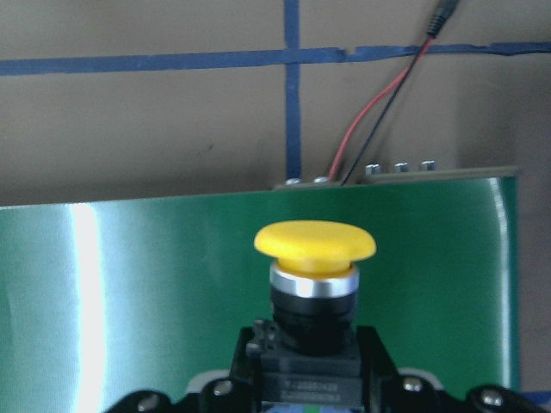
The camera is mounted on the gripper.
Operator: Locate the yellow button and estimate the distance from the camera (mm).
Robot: [313, 249], 138 millimeters
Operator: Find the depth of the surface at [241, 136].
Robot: 269 millimeters
